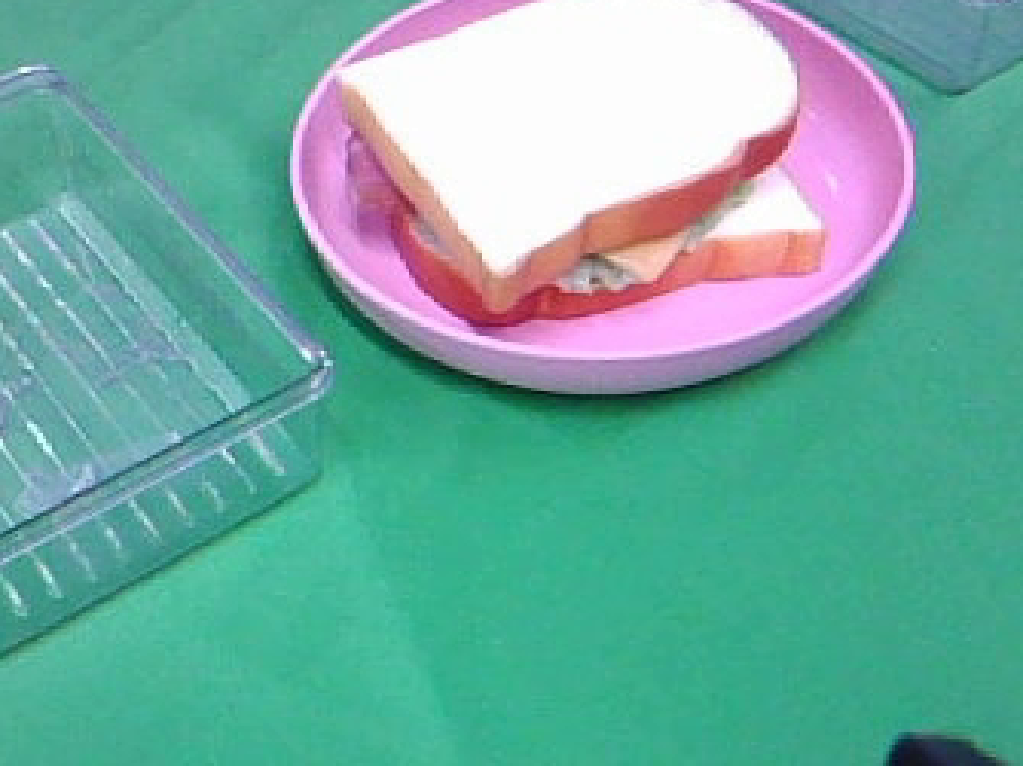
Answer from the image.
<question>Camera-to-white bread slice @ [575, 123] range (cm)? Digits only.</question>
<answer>48.7</answer>
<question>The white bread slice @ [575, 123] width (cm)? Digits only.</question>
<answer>13.8</answer>
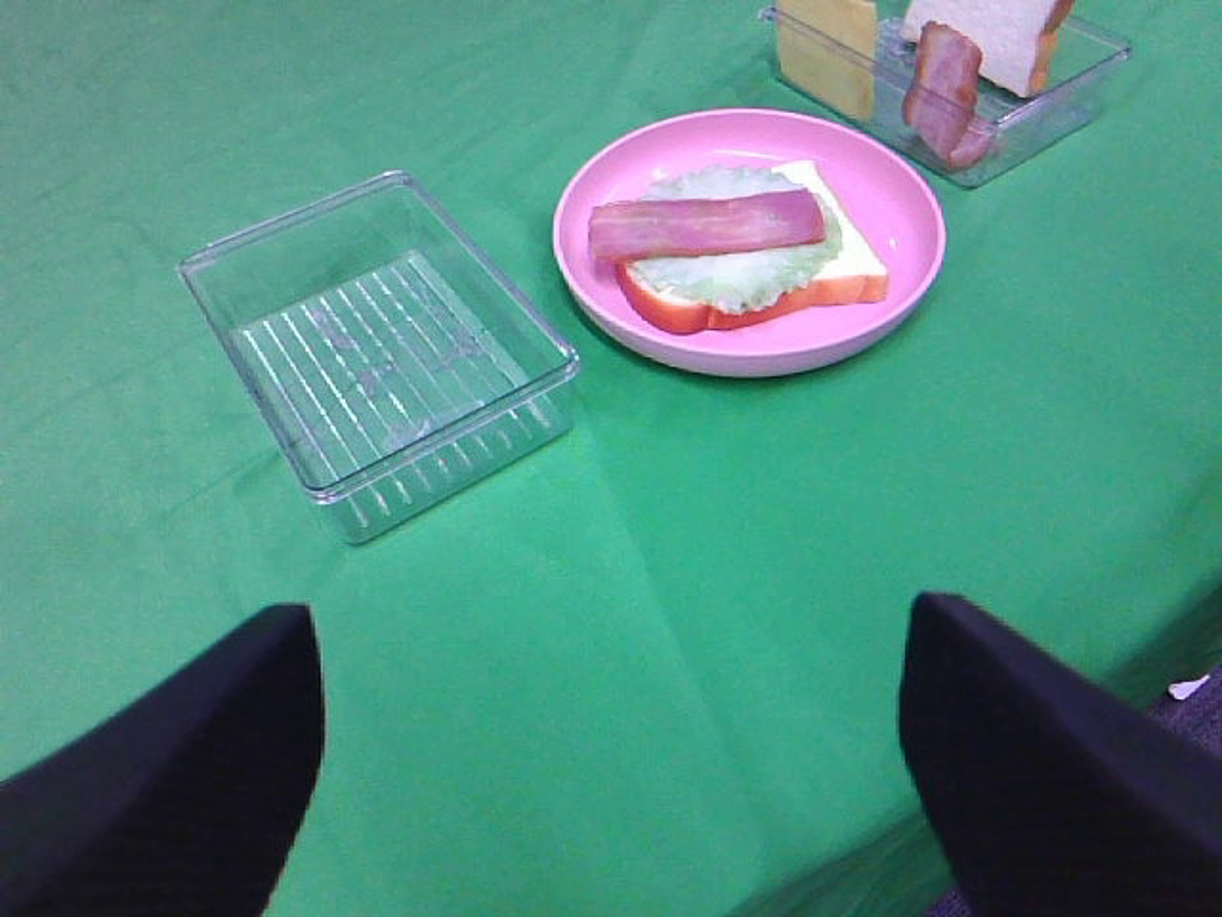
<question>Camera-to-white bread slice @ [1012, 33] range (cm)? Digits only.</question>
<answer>61.0</answer>
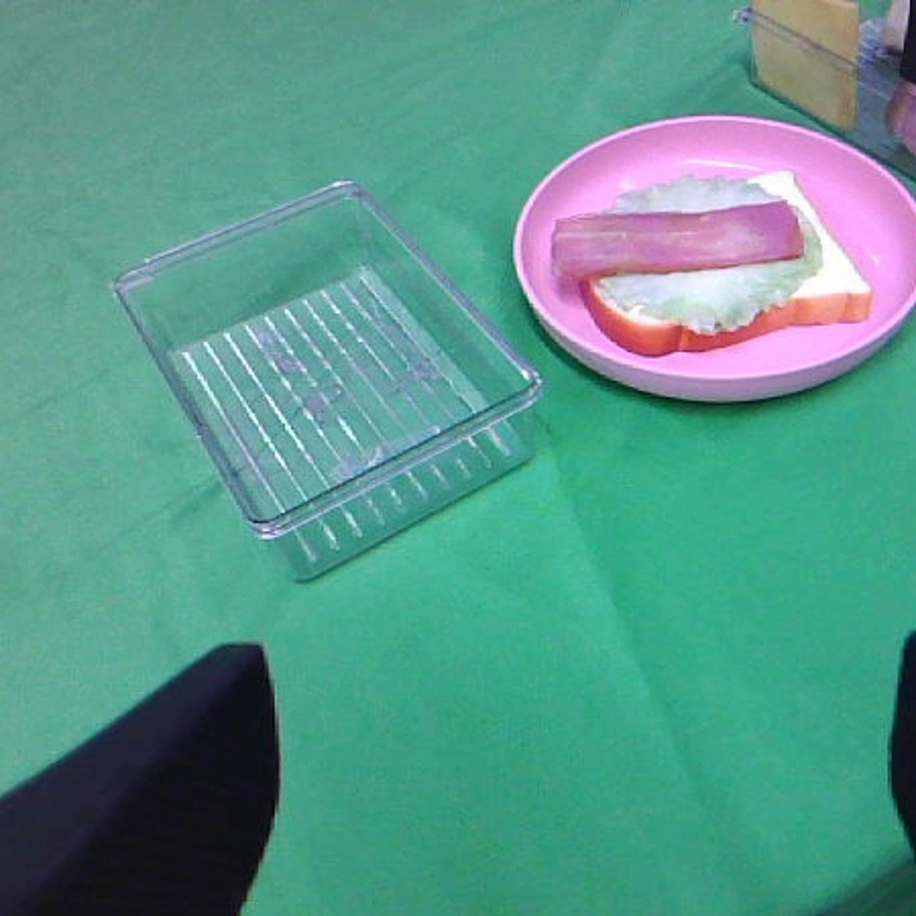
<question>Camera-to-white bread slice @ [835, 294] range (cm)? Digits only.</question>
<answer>49.5</answer>
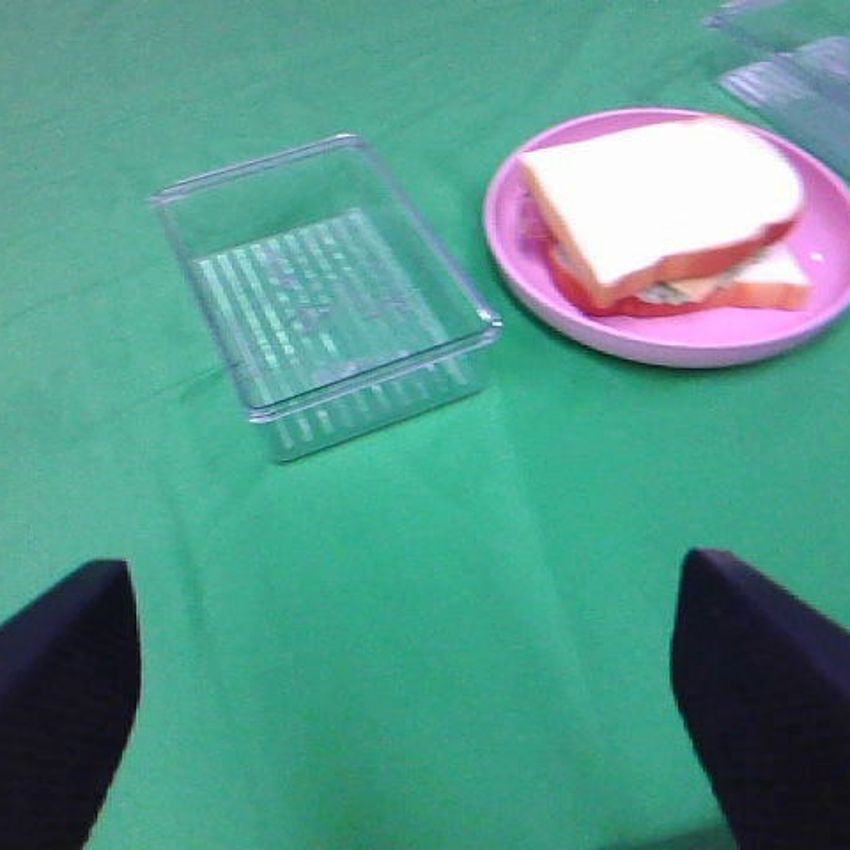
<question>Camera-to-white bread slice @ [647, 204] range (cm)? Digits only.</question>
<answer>47.5</answer>
